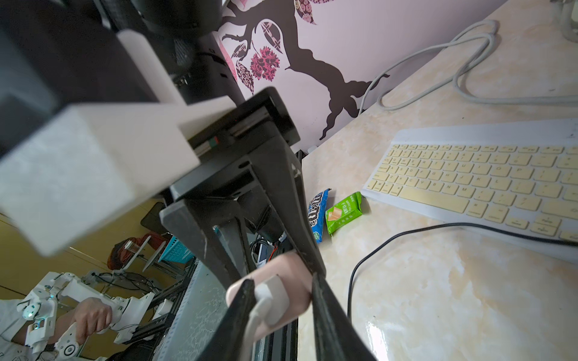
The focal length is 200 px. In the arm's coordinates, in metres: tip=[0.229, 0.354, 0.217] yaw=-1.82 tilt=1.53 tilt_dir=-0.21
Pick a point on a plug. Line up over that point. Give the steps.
Plug: at (275, 298)
Where the gripper would land: below the picture
Error right in the picture ≈ -0.002 m
Error up in the picture ≈ -0.006 m, ignoring height (the point only appears above the landing spot because of the viewpoint)
Picture right, in the arm's axes = (cos(yaw), sin(yaw)) = (cos(-1.82), sin(-1.82)) = (-0.247, -0.969)
Picture up, in the arm's axes = (-sin(yaw), cos(yaw)) = (0.969, -0.247)
Move = error right × picture right + error up × picture up = -0.002 × (-0.247, -0.969) + (-0.006) × (0.969, -0.247) = (-0.005, 0.003) m
New position = tip + move = (0.229, 0.354) + (-0.005, 0.003) = (0.224, 0.357) m
Distance to move = √((-0.005)² + 0.003²) = 0.006 m
Lined up to begin with (within 0.02 m)? 0.006 < 0.02, so yes
